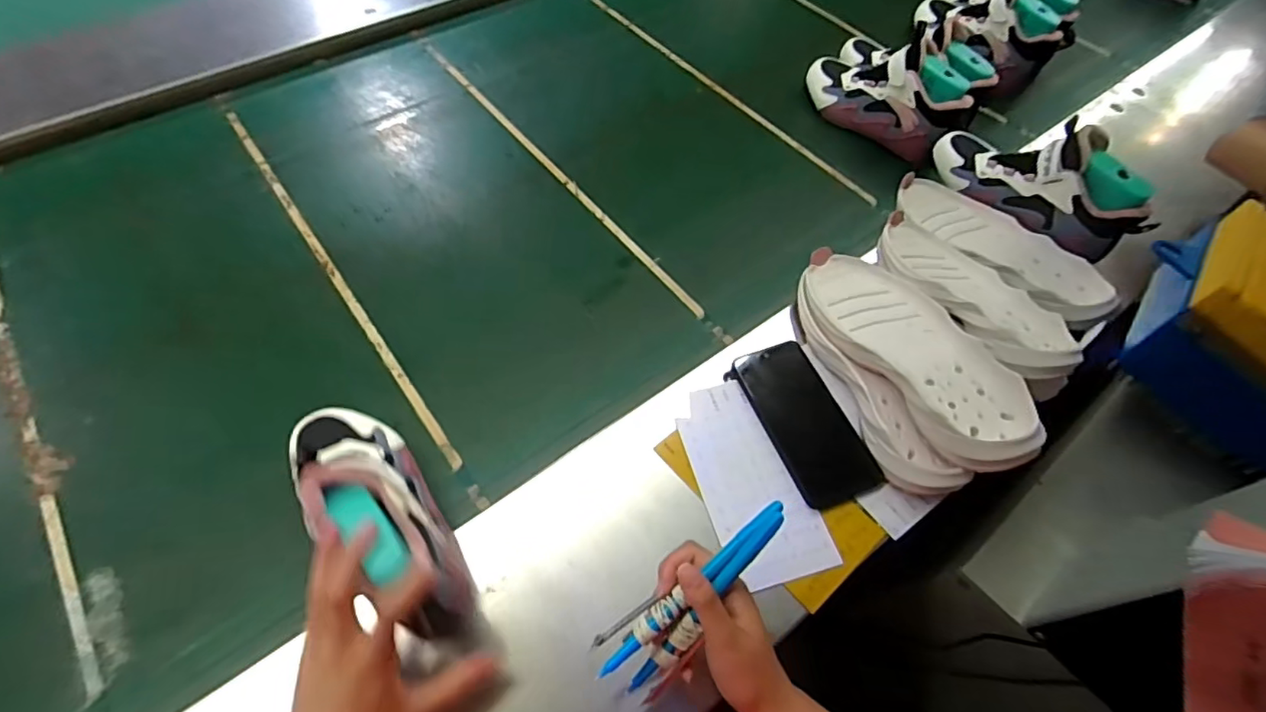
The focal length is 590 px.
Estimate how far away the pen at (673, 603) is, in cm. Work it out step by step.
Opposite edges: (597, 674), (784, 513)
Actual span across the line of sight ≈ 16.7 cm
Span in the image = √((784 - 597)² + (674 - 513)²) = 247 px
Depth = focal length · actual span / span in the image = 590 · 16.7 / 247 = 39.9 cm
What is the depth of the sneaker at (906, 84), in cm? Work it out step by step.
Opposite edges: (807, 94), (968, 47)
Actual span across the line of sight ≈ 23.4 cm
Span in the image = √((968 - 807)² + (94 - 47)²) = 168 px
Depth = focal length · actual span / span in the image = 590 · 23.4 / 168 = 82.2 cm
